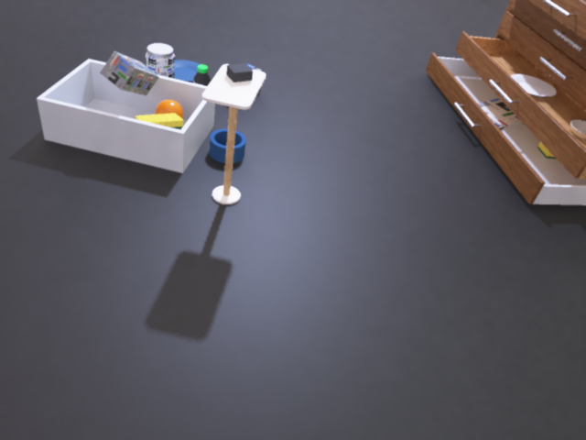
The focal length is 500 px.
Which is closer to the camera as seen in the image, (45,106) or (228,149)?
(228,149)

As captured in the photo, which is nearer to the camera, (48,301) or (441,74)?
(48,301)

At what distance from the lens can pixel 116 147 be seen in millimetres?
1297

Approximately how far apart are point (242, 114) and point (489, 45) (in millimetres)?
1085

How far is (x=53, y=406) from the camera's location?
31.55 inches

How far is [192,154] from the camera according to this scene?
1.36m

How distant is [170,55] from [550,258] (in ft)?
3.98

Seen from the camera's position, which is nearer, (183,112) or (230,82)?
(230,82)

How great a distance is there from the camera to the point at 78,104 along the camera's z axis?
1.43m

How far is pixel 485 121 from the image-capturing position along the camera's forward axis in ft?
5.34

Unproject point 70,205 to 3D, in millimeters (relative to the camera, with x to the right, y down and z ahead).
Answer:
(-509, -33, 1153)

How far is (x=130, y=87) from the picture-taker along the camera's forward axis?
1.30 meters

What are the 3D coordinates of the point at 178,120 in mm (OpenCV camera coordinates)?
(-303, -262, 1327)

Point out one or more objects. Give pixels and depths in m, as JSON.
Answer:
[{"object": "sponge", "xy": [163, 120], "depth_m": 1.313}, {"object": "block", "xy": [239, 72], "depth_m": 1.062}, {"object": "box", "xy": [129, 74], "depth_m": 1.248}]

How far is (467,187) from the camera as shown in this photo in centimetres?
146.4

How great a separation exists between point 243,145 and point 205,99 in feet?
1.19

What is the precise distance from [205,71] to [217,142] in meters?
0.27

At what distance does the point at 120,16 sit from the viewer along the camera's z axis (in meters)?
2.02
